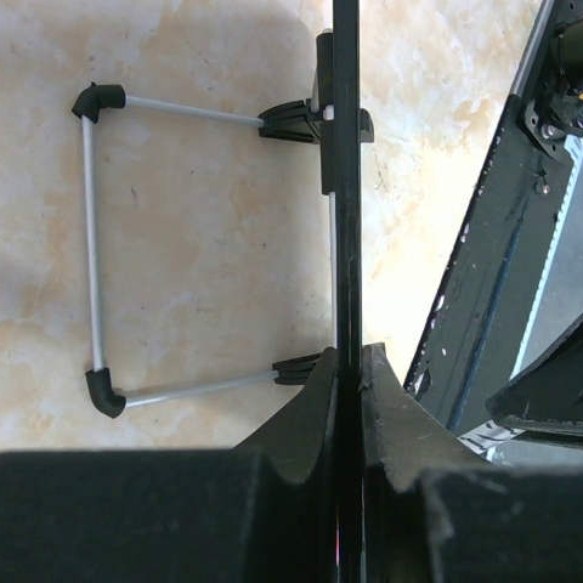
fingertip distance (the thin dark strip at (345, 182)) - 57 millimeters.
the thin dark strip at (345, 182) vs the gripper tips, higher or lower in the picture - Higher.
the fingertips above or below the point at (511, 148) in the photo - Below.
